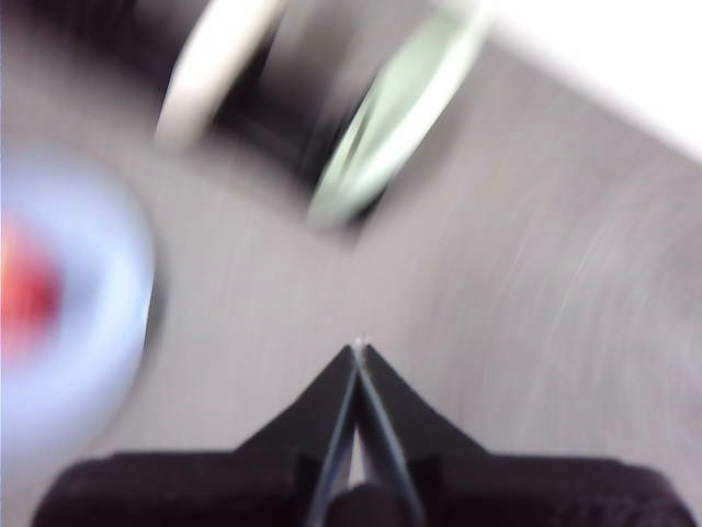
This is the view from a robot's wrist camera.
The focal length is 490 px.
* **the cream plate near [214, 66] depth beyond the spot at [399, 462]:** 27.8 cm
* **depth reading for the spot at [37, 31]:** 48.8 cm
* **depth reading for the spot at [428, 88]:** 35.4 cm
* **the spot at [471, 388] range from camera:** 48.2 cm
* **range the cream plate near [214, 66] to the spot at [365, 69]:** 29.4 cm
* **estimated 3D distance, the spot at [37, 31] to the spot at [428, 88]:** 40.4 cm
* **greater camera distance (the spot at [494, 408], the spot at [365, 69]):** The spot at [365, 69]
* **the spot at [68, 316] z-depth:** 40.0 cm
